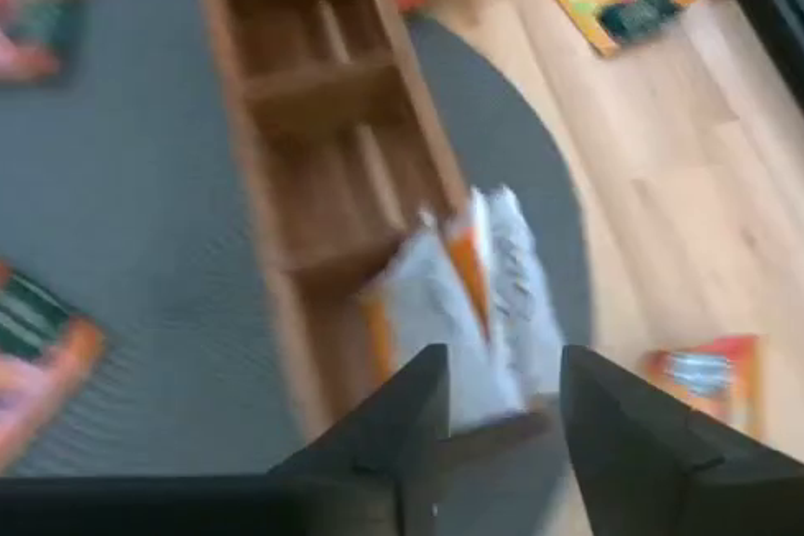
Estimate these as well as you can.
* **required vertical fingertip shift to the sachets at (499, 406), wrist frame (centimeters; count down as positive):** 3.4
